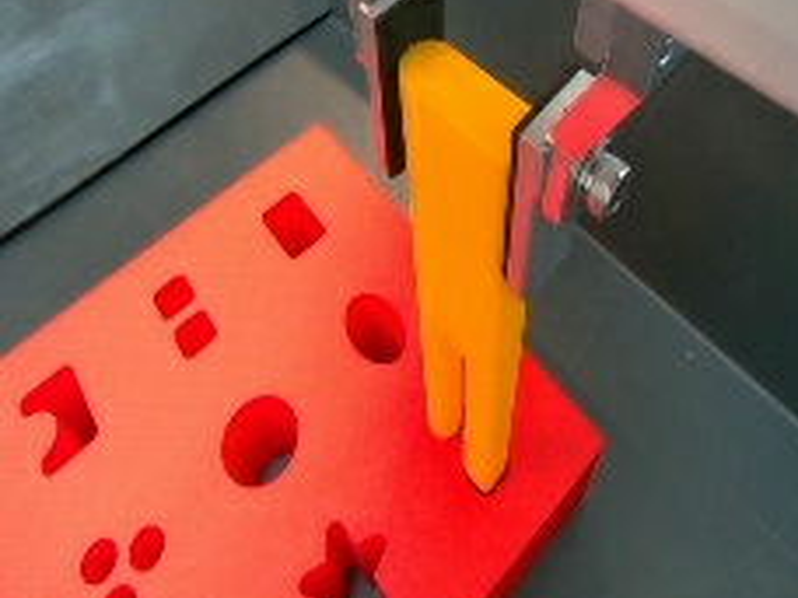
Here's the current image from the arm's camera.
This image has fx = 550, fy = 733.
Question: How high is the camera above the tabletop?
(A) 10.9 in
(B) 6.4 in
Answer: A

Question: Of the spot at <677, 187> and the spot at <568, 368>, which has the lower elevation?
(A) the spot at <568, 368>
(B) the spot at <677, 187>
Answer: A

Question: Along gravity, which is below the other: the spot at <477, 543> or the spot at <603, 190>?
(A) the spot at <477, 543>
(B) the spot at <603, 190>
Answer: A

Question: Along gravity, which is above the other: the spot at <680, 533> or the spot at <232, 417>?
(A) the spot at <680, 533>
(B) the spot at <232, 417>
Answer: B

